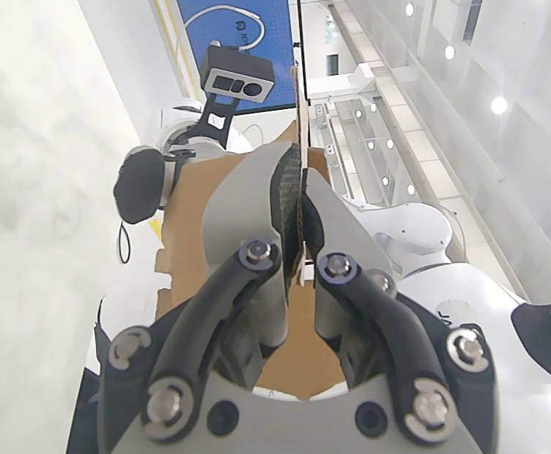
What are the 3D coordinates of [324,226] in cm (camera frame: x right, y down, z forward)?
(1.4, 0.0, 10.4)

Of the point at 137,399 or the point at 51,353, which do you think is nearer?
the point at 137,399

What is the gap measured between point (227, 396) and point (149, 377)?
18 millimetres

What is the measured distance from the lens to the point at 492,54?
4171 millimetres

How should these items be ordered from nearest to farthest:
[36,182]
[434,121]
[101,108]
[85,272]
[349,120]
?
1. [36,182]
2. [85,272]
3. [101,108]
4. [434,121]
5. [349,120]

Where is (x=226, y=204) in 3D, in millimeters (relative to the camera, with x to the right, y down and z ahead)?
(-15, -7, 106)

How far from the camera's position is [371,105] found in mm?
6555

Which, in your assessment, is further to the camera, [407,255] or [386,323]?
[407,255]

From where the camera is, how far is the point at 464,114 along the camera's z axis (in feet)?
16.384

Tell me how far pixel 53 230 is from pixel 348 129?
6593mm

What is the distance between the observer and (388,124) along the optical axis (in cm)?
634.2

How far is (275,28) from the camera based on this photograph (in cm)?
285.4

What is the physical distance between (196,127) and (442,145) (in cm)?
600.2

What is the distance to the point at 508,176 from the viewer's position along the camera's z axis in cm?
445.3

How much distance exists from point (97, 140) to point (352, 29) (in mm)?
7352

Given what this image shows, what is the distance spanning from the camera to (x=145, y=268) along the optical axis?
81.17 inches

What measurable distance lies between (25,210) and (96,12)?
6.348 feet

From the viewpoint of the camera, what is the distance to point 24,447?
0.380 metres

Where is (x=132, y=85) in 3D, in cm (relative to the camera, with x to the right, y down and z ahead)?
(-94.0, -91.5, 220.9)

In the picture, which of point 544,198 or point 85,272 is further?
point 544,198

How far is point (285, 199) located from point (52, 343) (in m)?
0.448

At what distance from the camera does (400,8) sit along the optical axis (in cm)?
567.0

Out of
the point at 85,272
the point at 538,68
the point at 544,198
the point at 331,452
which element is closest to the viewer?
the point at 331,452
